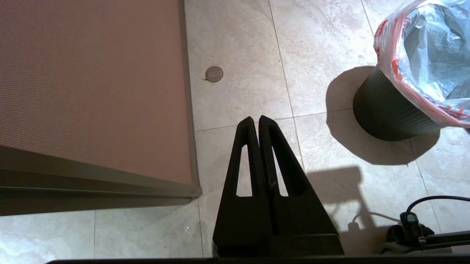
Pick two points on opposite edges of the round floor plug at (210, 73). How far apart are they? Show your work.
Real span ≈ 6.0 cm
Edge pixels: (205, 71), (222, 77)
Apparent span = √((222 - 205)² + (77 - 71)²) = 18 px
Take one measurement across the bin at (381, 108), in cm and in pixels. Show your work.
Real span ≈ 17.9 cm
Edge pixels: (359, 87), (411, 137)
Apparent span = √((411 - 359)² + (137 - 87)²) = 72 px
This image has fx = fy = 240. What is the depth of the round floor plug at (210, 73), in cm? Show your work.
Depth = focal length × real span / apparent span = 240 × 6.0 / 18 = 80.0 cm
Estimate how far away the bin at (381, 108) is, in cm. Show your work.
Depth = focal length × real span / apparent span = 240 × 17.9 / 72 = 59.7 cm
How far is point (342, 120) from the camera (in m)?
0.706
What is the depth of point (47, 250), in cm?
64.7
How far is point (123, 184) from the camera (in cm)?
26.0
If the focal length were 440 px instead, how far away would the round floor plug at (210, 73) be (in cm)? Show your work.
Depth = focal length × real span / apparent span = 440 × 6.0 / 18 = 146.7 cm
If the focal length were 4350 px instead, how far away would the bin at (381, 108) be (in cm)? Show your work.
Depth = focal length × real span / apparent span = 4350 × 17.9 / 72 = 1081.5 cm
